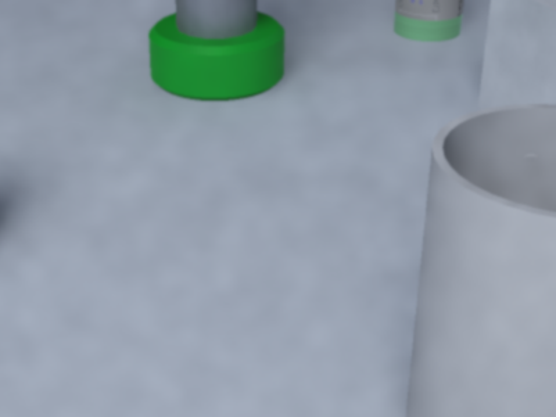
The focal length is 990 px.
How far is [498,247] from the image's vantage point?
0.273 meters

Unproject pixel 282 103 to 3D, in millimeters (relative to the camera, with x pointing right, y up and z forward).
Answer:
(2, 63, 601)

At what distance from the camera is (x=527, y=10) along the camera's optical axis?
0.539 m

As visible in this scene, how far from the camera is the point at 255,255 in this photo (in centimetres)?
44.6

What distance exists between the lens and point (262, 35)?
0.603 m

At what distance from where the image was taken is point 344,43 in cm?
69.5

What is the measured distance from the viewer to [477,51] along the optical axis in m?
0.682

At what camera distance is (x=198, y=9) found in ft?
1.938

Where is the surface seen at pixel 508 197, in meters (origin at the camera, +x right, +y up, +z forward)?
(0.076, 0.004, 0.339)

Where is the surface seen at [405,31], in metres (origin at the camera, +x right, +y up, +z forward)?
(0.089, 0.124, 0.704)

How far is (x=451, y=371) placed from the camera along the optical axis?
0.990 ft

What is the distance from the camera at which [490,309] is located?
0.926 ft
